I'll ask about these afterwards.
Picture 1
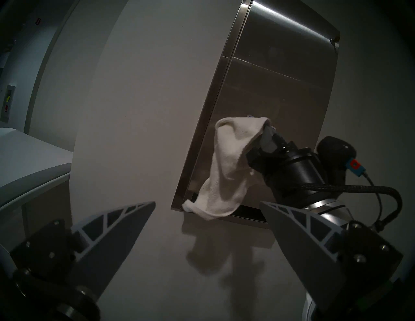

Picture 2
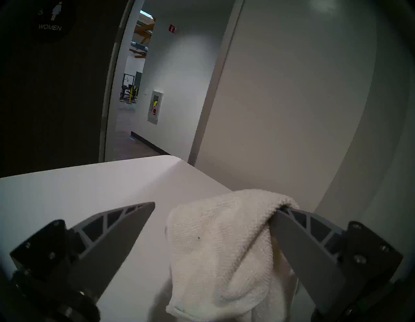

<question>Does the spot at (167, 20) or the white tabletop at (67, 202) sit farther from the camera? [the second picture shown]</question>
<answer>It's the spot at (167, 20).</answer>
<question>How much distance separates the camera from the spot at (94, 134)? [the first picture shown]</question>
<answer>That's 36.2 cm.</answer>
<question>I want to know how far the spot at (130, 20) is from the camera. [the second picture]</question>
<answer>Maybe 90.4 cm.</answer>
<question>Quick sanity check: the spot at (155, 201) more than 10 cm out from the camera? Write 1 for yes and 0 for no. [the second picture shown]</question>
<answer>1</answer>
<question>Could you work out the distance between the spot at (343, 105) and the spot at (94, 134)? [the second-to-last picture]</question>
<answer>It's about 75.9 cm.</answer>
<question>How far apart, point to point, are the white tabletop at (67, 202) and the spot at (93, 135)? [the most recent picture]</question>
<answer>Roughly 106.8 cm in a straight line.</answer>
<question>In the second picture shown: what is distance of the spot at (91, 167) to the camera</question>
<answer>Close to 33.8 cm.</answer>
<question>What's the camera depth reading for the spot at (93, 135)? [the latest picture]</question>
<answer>106.9 cm.</answer>
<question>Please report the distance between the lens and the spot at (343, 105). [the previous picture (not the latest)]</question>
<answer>Its depth is about 46.0 cm.</answer>
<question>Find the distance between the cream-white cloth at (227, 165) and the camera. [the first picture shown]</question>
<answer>Its depth is about 25.8 cm.</answer>
